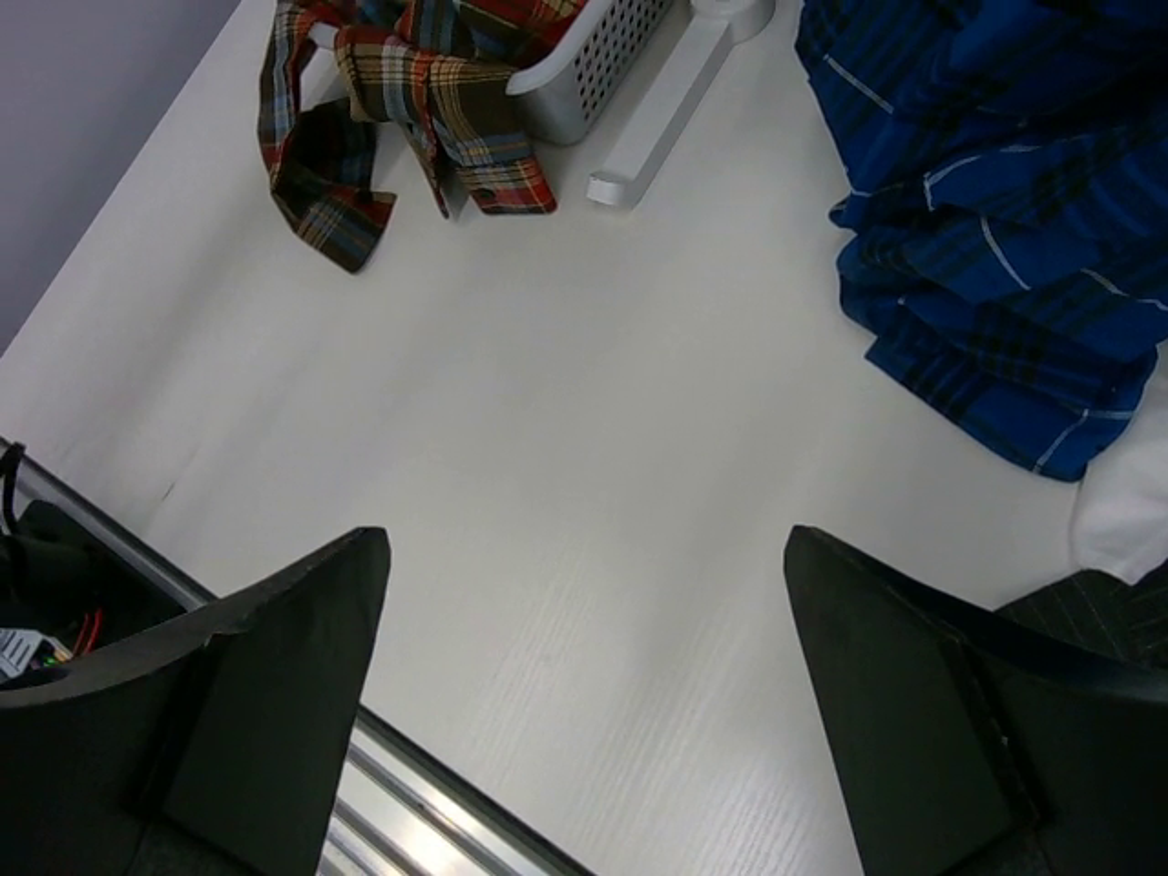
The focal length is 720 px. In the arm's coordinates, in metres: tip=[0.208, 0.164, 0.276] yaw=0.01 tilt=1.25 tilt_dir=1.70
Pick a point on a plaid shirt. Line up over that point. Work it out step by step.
Plaid shirt: pixel (999, 126)
Going straight down, the gripper lands at: (745, 646)
Gap right in the picture ≈ 0.133 m
Gap up in the picture ≈ 0.184 m
Picture right, in the arm's axes = (cos(yaw), sin(yaw)) = (cos(0.01), sin(0.01)) = (1.000, 0.010)
Picture up, in the arm's axes = (-sin(yaw), cos(yaw)) = (-0.010, 1.000)
Move = gap right * picture right + gap up * picture up = 0.133 * (1.000, 0.010) + 0.184 * (-0.010, 1.000) = (0.131, 0.185) m
Target = tip + move = (0.208, 0.164) + (0.131, 0.185) = (0.339, 0.349) m
Distance to move = sqrt(0.131^2 + 0.185^2) = 0.227 m
Lined up already (within 0.02 m)? 0.227 >= 0.02, so no
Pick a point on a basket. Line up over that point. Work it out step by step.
Basket: pixel (561, 92)
Going straight down, the gripper lands at: (745, 646)
Gap right in the picture ≈ -0.080 m
Gap up in the picture ≈ 0.336 m
Picture right, in the arm's axes = (cos(yaw), sin(yaw)) = (cos(0.01), sin(0.01)) = (1.000, 0.010)
Picture up, in the arm's axes = (-sin(yaw), cos(yaw)) = (-0.010, 1.000)
Move = gap right * picture right + gap up * picture up = -0.080 * (1.000, 0.010) + 0.336 * (-0.010, 1.000) = (-0.083, 0.335) m
Target = tip + move = (0.208, 0.164) + (-0.083, 0.335) = (0.125, 0.499) m
Distance to move = sqrt((-0.083)^2 + 0.335^2) = 0.345 m
Lined up already (within 0.02 m)? 0.345 >= 0.02, so no
